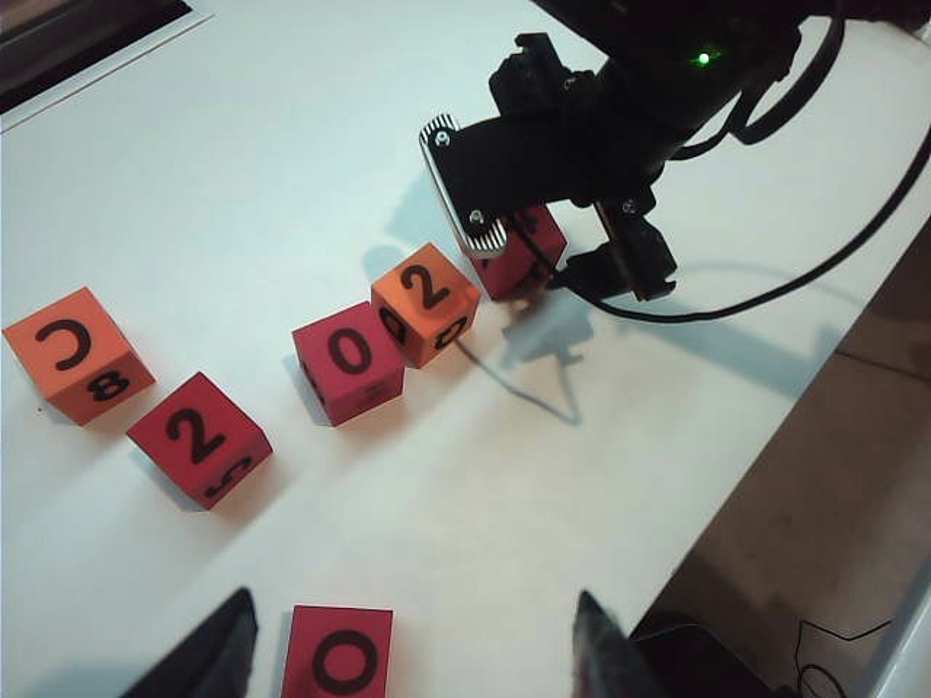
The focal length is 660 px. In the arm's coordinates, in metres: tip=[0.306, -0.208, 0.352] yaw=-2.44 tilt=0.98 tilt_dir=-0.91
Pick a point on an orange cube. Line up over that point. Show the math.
Orange cube: pixel (69, 345)
Going straight down, the gripper lands at: (416, 672)
Offset right in the picture ≈ -0.206 m
Offset up in the picture ≈ 0.159 m
Picture right, in the arm's axes = (cos(yaw), sin(yaw)) = (cos(-2.44), sin(-2.44)) = (-0.764, -0.645)
Picture up, in the arm's axes = (-sin(yaw), cos(yaw)) = (0.645, -0.764)
Move = offset right * picture right + offset up * picture up = -0.206 * (-0.764, -0.645) + 0.159 * (0.645, -0.764) = (0.260, 0.011) m
Target = tip + move = (0.306, -0.208) + (0.260, 0.011) = (0.566, -0.197) m
Distance to move = sqrt(0.260^2 + 0.011^2) = 0.260 m
Lined up already (within 0.02 m)? 0.260 >= 0.02, so no
